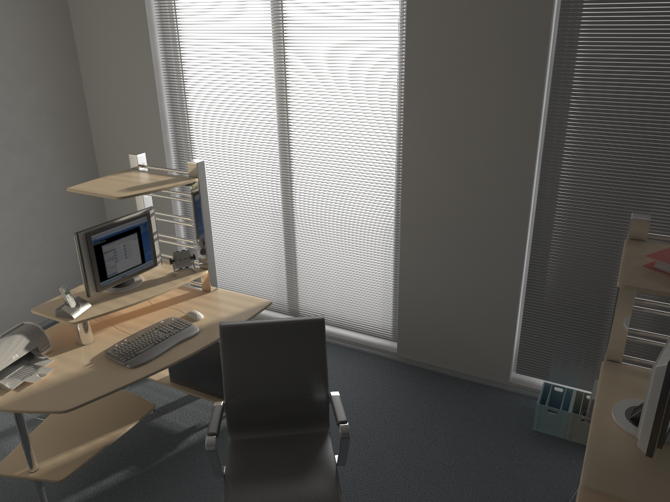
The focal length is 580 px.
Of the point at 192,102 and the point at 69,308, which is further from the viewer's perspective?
the point at 192,102

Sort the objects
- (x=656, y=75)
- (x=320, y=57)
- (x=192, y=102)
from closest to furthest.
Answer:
(x=656, y=75) → (x=320, y=57) → (x=192, y=102)

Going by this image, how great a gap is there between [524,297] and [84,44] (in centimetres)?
383

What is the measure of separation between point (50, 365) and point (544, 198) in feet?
9.33

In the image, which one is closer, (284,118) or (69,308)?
(69,308)

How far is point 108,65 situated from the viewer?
454cm

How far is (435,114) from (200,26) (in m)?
1.85

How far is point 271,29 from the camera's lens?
395 cm

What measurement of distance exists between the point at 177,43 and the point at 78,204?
162 centimetres

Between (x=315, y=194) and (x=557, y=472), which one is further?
(x=315, y=194)

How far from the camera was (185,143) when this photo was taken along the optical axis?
15.3ft

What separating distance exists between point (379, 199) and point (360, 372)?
122 cm

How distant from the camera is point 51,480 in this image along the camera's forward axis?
9.24ft

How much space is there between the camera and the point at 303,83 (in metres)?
4.01

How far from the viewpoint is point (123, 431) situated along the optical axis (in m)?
3.13

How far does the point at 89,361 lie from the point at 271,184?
73.4 inches

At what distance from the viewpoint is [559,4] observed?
3.08 m

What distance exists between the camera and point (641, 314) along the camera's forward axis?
3374mm

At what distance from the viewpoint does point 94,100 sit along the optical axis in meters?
4.74

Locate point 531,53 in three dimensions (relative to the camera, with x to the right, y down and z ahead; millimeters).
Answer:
(1050, -1057, 3098)

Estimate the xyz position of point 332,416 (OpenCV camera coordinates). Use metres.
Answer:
(-0.02, 1.04, 3.65)

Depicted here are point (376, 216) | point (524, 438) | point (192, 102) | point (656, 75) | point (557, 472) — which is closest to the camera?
point (656, 75)

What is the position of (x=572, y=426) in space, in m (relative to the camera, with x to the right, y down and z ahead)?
(1.38, 1.02, 3.37)
